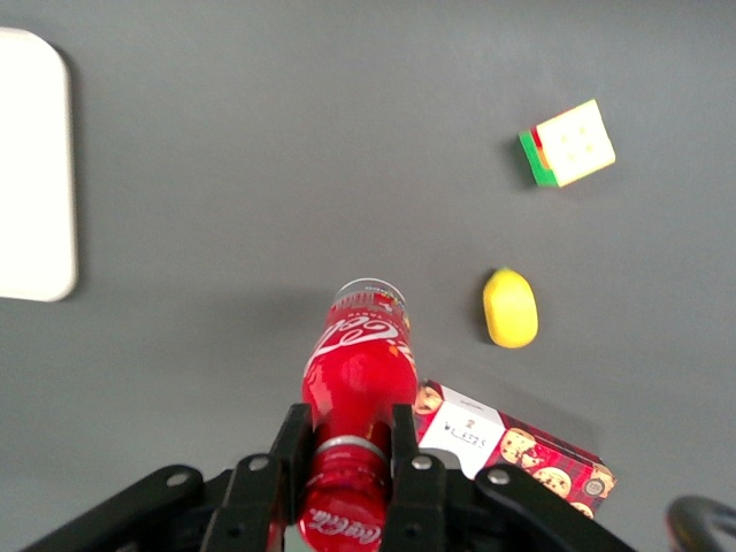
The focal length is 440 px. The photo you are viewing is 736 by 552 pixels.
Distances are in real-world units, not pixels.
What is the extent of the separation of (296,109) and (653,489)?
605 millimetres

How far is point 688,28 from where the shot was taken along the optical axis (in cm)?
43.0

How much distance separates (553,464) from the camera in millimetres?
488

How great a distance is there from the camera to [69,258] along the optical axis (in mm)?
469

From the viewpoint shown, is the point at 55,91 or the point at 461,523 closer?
the point at 461,523

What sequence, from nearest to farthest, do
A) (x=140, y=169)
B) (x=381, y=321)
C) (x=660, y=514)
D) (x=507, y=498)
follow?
(x=507, y=498), (x=381, y=321), (x=140, y=169), (x=660, y=514)

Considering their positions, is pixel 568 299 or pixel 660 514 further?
pixel 660 514

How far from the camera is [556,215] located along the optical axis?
1.530 feet

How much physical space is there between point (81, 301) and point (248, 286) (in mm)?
188

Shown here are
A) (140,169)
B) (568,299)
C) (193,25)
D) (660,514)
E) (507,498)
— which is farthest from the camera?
(660,514)

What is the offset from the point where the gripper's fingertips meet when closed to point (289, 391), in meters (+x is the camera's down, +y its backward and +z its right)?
(0.078, -0.351, -0.086)

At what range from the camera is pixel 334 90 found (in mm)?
440

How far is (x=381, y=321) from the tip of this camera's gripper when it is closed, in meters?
0.06

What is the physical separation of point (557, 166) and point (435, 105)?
13.4 cm

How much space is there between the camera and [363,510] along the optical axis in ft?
0.38

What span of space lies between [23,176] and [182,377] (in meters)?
0.27

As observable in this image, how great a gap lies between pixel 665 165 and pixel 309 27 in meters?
0.39

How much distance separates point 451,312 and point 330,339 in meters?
0.32

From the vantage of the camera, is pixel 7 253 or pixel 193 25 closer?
pixel 193 25

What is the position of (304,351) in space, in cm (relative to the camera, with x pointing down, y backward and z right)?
(8.4, -49.6, -7.7)

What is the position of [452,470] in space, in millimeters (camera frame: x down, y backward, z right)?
(48, -110, 20)

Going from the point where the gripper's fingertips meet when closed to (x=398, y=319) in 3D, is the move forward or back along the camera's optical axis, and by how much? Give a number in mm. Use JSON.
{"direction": "forward", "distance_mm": 60}

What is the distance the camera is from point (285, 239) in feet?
1.54

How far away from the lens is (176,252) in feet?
1.55

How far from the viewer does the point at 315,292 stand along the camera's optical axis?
0.48 m

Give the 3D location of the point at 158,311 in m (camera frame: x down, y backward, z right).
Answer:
(0.038, -0.486, -0.237)

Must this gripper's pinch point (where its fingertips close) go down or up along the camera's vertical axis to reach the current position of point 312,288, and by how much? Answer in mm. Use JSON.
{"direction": "up", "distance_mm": 41}
